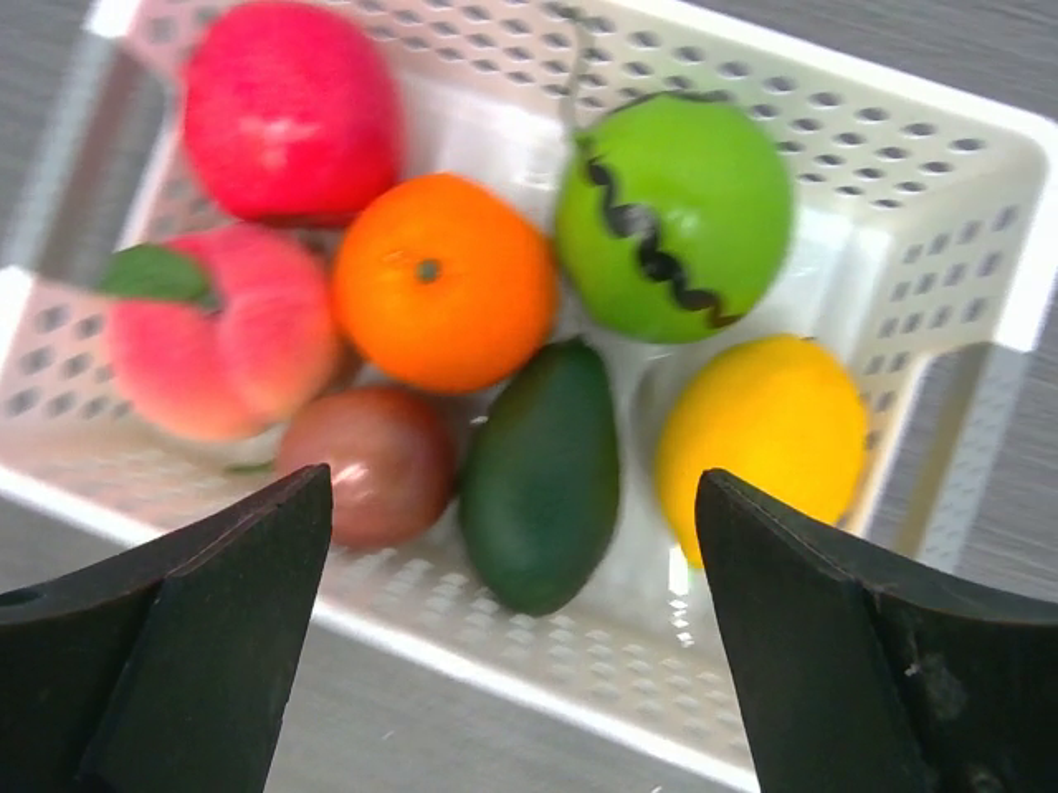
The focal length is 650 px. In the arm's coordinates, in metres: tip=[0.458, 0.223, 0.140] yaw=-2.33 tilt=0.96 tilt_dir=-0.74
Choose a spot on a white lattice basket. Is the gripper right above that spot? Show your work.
White lattice basket: at (926, 248)
Going straight down, the gripper lands at: (521, 475)
Error right in the picture ≈ 0.148 m
Error up in the picture ≈ 0.081 m
Picture right, in the arm's axes = (cos(yaw), sin(yaw)) = (cos(-2.33), sin(-2.33)) = (-0.688, -0.725)
Picture up, in the arm's axes = (-sin(yaw), cos(yaw)) = (0.725, -0.688)
Move = error right × picture right + error up × picture up = 0.148 × (-0.688, -0.725) + 0.081 × (0.725, -0.688) = (-0.043, -0.163) m
Target = tip + move = (0.458, 0.223) + (-0.043, -0.163) = (0.415, 0.060) m
Length of the move = √((-0.043)² + (-0.163)²) = 0.169 m
Lined up (within 0.02 m)? 0.169 ≥ 0.02, so no
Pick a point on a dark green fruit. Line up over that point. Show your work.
Dark green fruit: at (543, 471)
Going straight down, the gripper lands at: (521, 475)
Error right in the picture ≈ 0.007 m
Error up in the picture ≈ 0.001 m
Picture right, in the arm's axes = (cos(yaw), sin(yaw)) = (cos(-2.33), sin(-2.33)) = (-0.688, -0.725)
Picture up, in the arm's axes = (-sin(yaw), cos(yaw)) = (0.725, -0.688)
Move = error right × picture right + error up × picture up = 0.007 × (-0.688, -0.725) + 0.001 × (0.725, -0.688) = (-0.004, -0.006) m
Target = tip + move = (0.458, 0.223) + (-0.004, -0.006) = (0.454, 0.217) m
Length of the move = √((-0.004)² + (-0.006)²) = 0.007 m
Already lined up (within 0.02 m)? 0.007 < 0.02, so yes
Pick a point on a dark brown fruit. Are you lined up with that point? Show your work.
Dark brown fruit: at (367, 483)
Going straight down, the gripper lands at: (521, 475)
Error right in the picture ≈ -0.051 m
Error up in the picture ≈ -0.003 m
Picture right, in the arm's axes = (cos(yaw), sin(yaw)) = (cos(-2.33), sin(-2.33)) = (-0.688, -0.725)
Picture up, in the arm's axes = (-sin(yaw), cos(yaw)) = (0.725, -0.688)
Move = error right × picture right + error up × picture up = -0.051 × (-0.688, -0.725) + (-0.003) × (0.725, -0.688) = (0.033, 0.039) m
Target = tip + move = (0.458, 0.223) + (0.033, 0.039) = (0.491, 0.262) m
Length of the move = √(0.033² + 0.039²) = 0.051 m
Lined up (within 0.02 m)? 0.051 ≥ 0.02, so no
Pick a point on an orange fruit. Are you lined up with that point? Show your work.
Orange fruit: at (443, 281)
Going straight down, the gripper lands at: (521, 475)
Error right in the picture ≈ -0.022 m
Error up in the picture ≈ 0.060 m
Picture right, in the arm's axes = (cos(yaw), sin(yaw)) = (cos(-2.33), sin(-2.33)) = (-0.688, -0.725)
Picture up, in the arm's axes = (-sin(yaw), cos(yaw)) = (0.725, -0.688)
Move = error right × picture right + error up × picture up = -0.022 × (-0.688, -0.725) + 0.060 × (0.725, -0.688) = (0.059, -0.025) m
Target = tip + move = (0.458, 0.223) + (0.059, -0.025) = (0.517, 0.198) m
Length of the move = √(0.059² + (-0.025)²) = 0.064 m
Lined up (within 0.02 m)? 0.064 ≥ 0.02, so no
